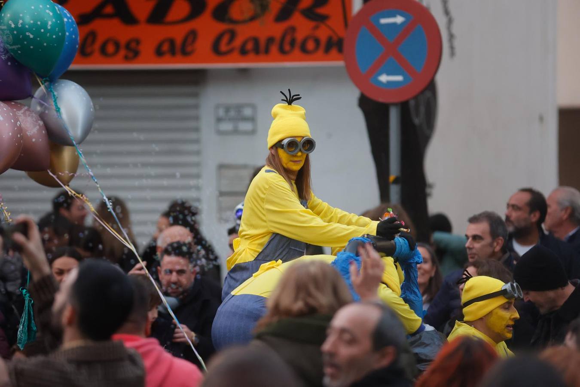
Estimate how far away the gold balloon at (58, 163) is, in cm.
1193.7
